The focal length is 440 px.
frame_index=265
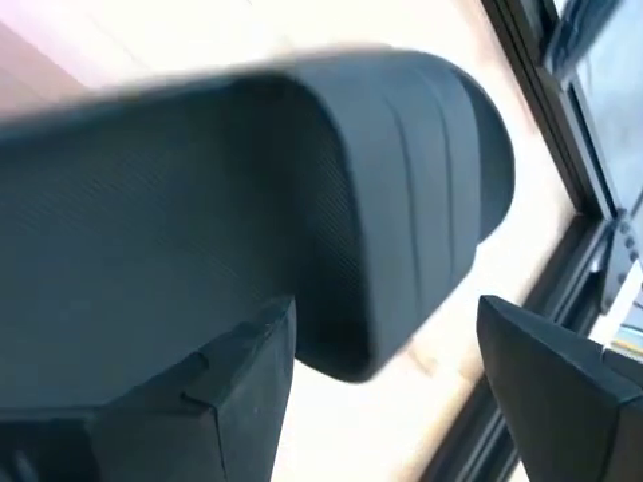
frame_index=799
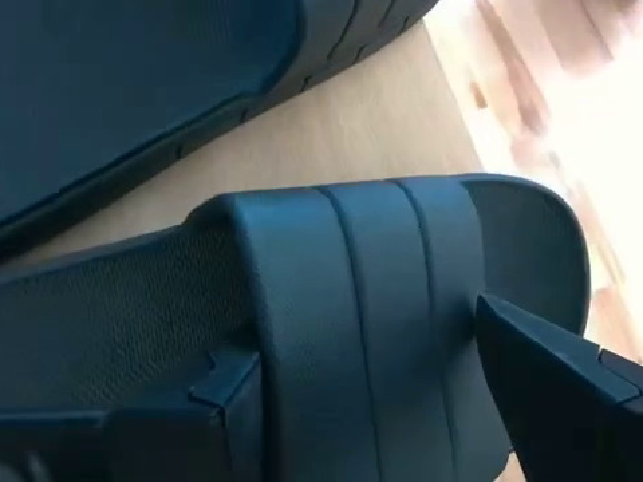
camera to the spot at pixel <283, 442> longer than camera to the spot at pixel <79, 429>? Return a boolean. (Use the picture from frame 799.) true
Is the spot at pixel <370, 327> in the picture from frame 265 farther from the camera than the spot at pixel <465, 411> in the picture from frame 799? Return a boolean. true
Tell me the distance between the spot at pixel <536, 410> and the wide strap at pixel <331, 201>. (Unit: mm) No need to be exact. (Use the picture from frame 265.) approximately 79 millimeters
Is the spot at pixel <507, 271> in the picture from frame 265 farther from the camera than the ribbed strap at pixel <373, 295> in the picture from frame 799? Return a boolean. true
